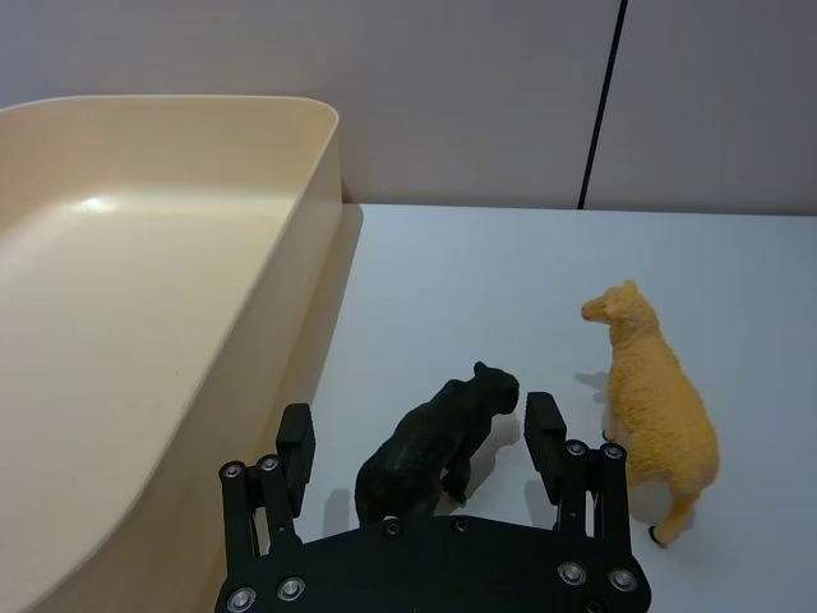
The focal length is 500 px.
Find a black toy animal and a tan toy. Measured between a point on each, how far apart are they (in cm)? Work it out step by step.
Black toy animal: pixel (438, 437), depth ≈ 17.7 cm
Tan toy: pixel (656, 405), depth ≈ 17.8 cm
Gap in the image plane ≈ 7.9 cm
Depth gap = 17.8 − 17.7 = 0.1 cm
Straight-line distance = √(gap in the image plane² + depth gap²) = √(7.9² + 0.1²) = 7.9 cm
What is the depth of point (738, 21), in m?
0.292
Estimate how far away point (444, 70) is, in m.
0.330
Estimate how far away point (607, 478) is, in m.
0.143
